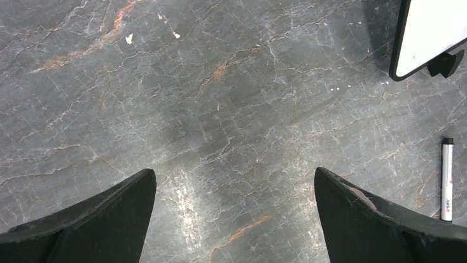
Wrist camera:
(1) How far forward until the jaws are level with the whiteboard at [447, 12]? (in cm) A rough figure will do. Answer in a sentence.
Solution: The approach-axis offset between the TCP and the whiteboard at [447, 12] is 17 cm.
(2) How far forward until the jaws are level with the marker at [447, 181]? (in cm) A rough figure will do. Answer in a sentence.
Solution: The approach-axis offset between the TCP and the marker at [447, 181] is 9 cm.
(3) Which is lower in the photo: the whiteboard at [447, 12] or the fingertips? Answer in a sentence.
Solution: The fingertips are lower in the photo.
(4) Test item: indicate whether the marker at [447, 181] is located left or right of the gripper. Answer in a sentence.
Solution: To grasp the marker at [447, 181], the jaws have to slide right.
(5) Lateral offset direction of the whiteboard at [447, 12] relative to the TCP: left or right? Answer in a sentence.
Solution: Relative to the end effector, the whiteboard at [447, 12] falls on the right.
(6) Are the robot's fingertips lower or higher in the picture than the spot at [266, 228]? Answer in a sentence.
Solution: In the picture, the robot's fingertips appear higher than the spot at [266, 228].
